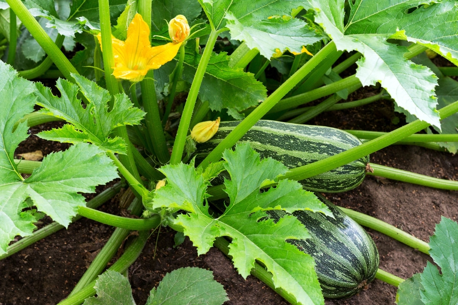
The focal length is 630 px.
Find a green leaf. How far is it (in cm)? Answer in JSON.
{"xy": [87, 116], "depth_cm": 99.4}
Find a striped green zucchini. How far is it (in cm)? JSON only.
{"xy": [299, 150], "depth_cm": 122.5}
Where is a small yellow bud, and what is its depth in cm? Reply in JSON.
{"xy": [204, 130], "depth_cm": 119.4}
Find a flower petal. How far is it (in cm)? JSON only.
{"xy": [162, 54], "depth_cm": 105.0}
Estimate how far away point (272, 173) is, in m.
1.006
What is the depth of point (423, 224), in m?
1.381
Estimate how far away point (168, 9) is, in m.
1.212
